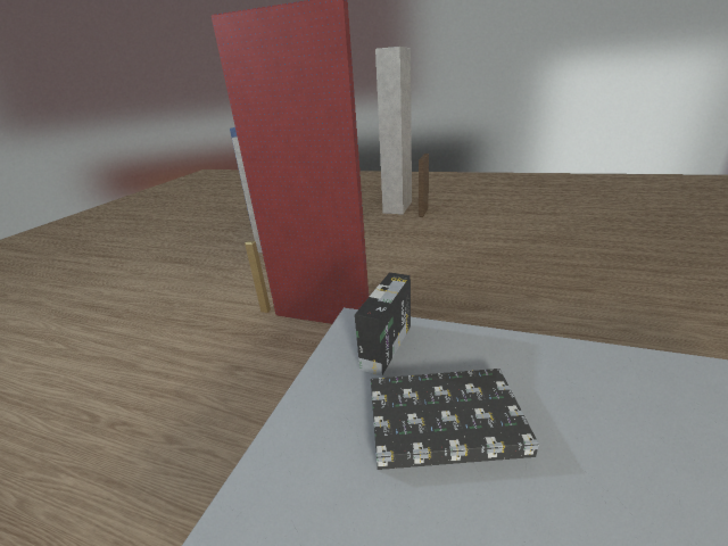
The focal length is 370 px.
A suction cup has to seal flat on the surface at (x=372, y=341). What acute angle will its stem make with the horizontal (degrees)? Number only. 0
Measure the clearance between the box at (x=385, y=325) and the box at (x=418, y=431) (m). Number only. 0.033
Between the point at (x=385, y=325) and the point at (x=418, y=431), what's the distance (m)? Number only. 0.186
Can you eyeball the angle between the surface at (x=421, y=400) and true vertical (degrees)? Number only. 90
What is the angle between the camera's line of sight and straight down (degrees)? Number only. 62
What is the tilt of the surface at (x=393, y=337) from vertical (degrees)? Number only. 0
